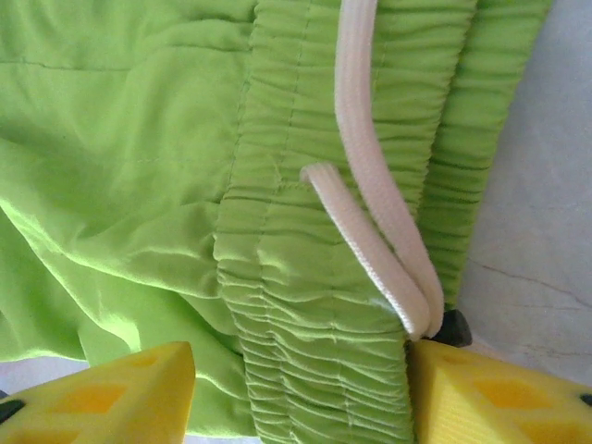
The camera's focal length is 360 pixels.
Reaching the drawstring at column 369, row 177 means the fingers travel 1.5cm right, 4.8cm up and 0.5cm forward.
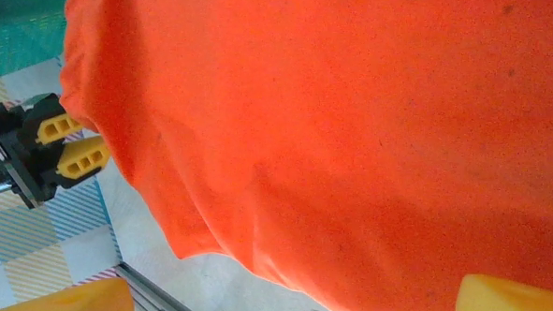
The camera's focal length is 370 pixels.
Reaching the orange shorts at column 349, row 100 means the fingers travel 2.8cm right, 1.9cm up and 10.3cm forward.
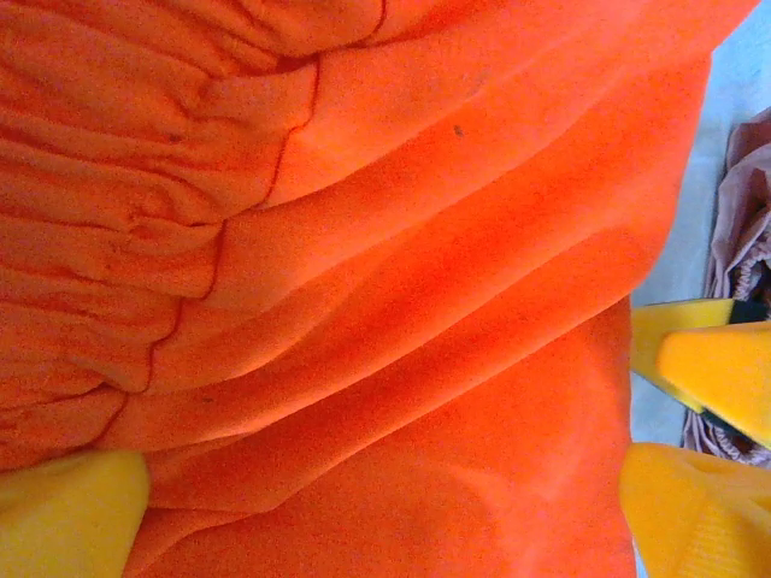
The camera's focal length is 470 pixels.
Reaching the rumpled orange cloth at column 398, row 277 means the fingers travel 0.4cm right, 2.2cm up and 4.4cm forward.
